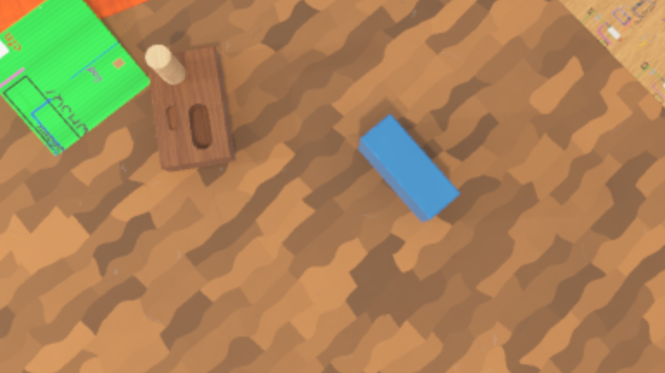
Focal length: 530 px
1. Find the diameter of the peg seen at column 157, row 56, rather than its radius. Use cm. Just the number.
1.7
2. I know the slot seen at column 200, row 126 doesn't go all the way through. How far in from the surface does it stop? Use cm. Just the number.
1.1
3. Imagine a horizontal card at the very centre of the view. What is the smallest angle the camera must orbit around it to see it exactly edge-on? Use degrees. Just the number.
84
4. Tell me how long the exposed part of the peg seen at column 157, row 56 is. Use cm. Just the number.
3.6
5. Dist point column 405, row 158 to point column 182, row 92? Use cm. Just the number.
17.3
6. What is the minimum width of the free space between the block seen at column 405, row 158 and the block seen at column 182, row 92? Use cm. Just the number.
9.6
